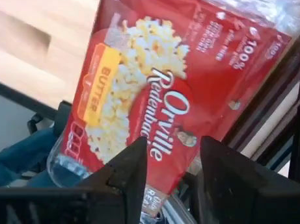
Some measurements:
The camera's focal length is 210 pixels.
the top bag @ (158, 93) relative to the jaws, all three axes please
0.7 cm to the left; 1.4 cm up; 4.3 cm forward
